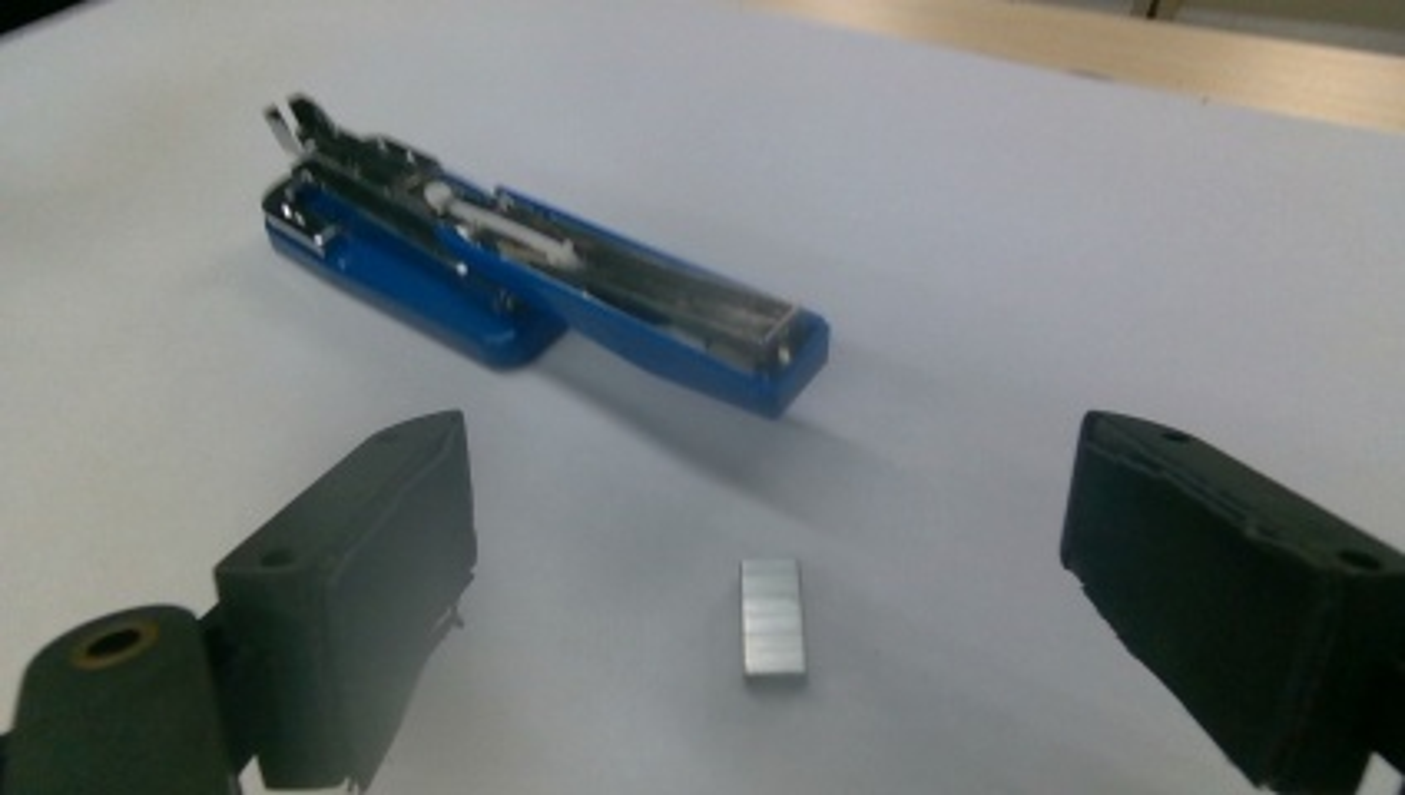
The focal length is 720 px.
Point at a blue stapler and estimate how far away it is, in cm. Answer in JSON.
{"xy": [472, 256], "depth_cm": 20.0}
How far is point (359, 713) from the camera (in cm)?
6.6
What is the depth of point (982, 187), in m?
0.24
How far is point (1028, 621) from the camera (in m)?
0.15
